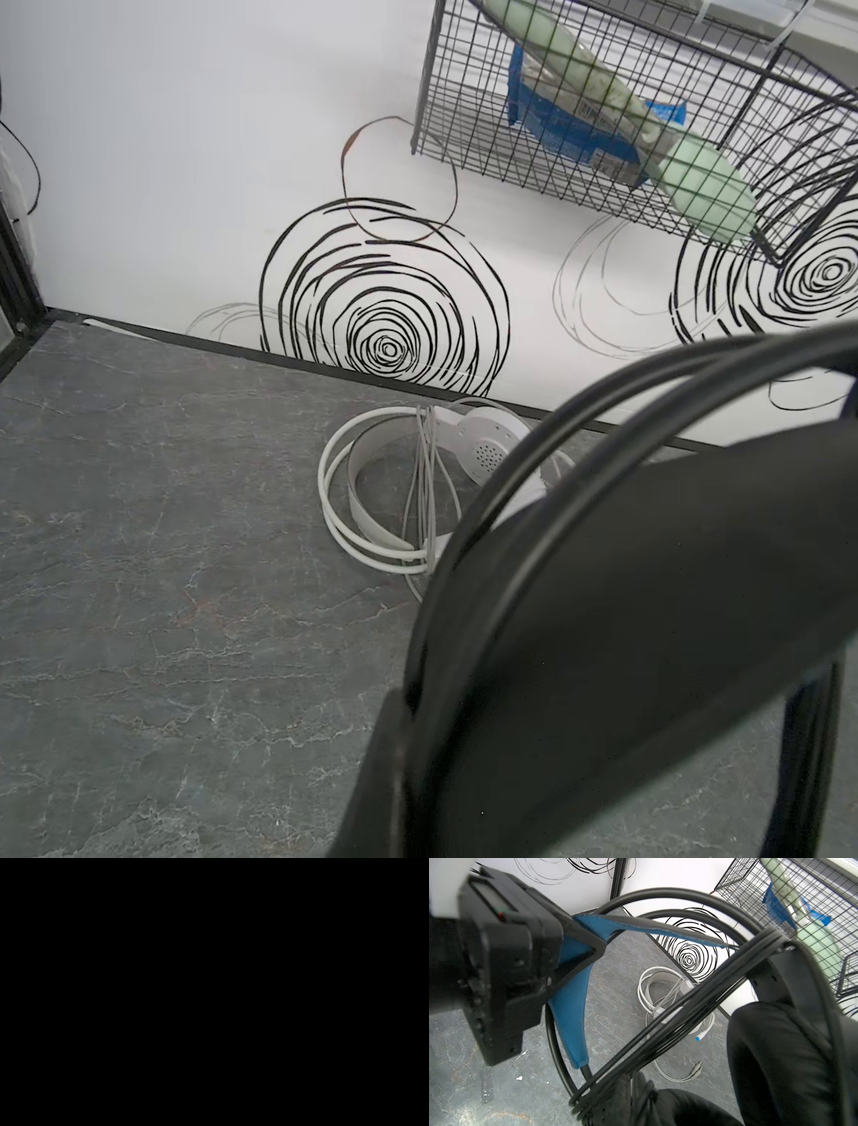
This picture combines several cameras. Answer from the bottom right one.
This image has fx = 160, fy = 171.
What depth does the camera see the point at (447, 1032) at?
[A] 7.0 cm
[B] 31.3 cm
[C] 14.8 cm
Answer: B
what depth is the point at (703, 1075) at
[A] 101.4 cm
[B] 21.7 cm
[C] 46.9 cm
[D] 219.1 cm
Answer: C
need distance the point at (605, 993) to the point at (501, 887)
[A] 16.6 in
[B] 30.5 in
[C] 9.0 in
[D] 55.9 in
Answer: A
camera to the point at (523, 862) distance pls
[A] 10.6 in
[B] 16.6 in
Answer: B
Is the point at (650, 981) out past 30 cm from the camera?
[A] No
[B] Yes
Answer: B
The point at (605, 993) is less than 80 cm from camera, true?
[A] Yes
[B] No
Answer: A
